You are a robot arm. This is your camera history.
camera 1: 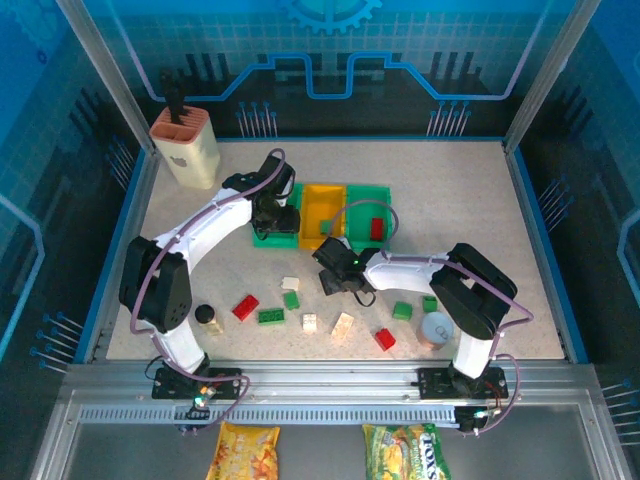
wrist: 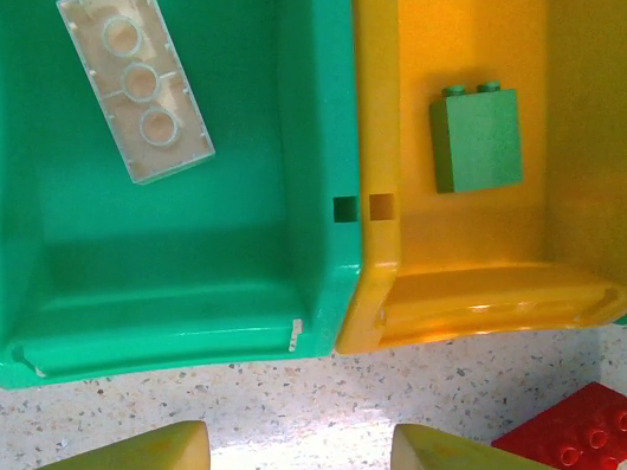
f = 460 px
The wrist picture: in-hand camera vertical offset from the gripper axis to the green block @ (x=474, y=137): 1.5 inches up.
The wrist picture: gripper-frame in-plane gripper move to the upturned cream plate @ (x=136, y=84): 2.3 inches left, then 2.4 inches up.
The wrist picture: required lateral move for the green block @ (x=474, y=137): Right.
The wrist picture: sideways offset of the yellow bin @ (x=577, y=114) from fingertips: 4.5 inches right.
